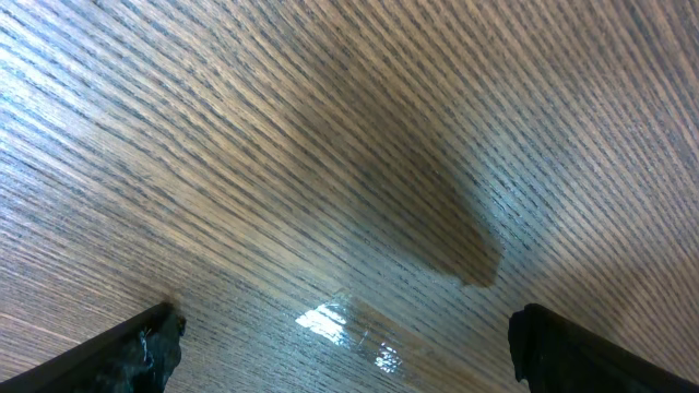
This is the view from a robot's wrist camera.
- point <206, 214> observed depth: 8.4 cm
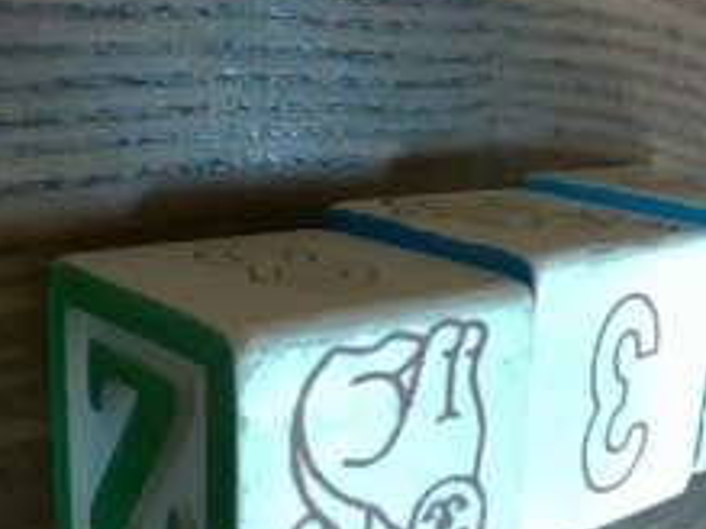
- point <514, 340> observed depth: 8.5 cm
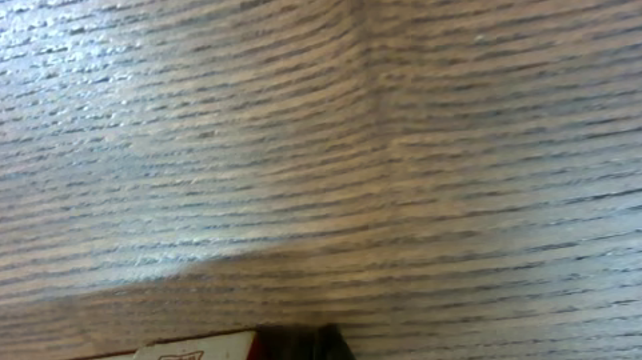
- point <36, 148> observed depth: 7.9 cm
